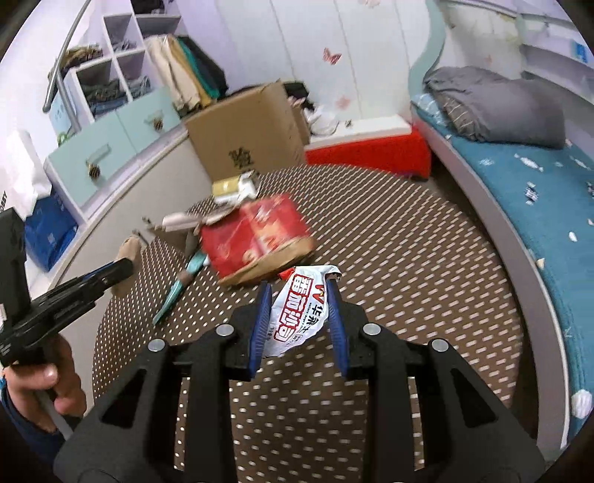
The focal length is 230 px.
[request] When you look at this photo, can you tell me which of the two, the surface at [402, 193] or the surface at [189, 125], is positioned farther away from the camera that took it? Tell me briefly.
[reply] It's the surface at [189, 125].
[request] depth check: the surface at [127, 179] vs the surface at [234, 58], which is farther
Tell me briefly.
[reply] I'd go with the surface at [234, 58].
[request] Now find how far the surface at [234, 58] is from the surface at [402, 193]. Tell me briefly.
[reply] ~1557 millimeters
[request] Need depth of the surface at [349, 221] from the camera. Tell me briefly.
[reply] The camera is 276 millimeters from the surface at [349, 221].
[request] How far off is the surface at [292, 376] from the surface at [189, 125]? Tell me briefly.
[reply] They're about 1088 millimeters apart.
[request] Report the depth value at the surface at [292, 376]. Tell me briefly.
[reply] 159 millimeters from the camera.
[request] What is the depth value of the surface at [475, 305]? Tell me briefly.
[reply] I'd estimate 147 millimeters.
